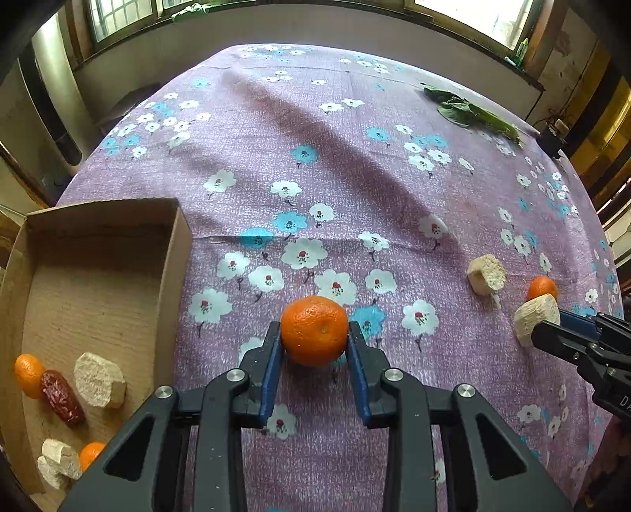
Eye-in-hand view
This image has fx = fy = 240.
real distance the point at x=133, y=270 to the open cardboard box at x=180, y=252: 49mm.
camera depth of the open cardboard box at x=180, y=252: 127mm.
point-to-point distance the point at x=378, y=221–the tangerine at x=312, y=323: 100mm.
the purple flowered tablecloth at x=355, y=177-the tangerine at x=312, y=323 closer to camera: The tangerine.
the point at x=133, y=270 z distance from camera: 135mm.
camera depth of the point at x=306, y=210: 170mm.
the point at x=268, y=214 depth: 167mm.
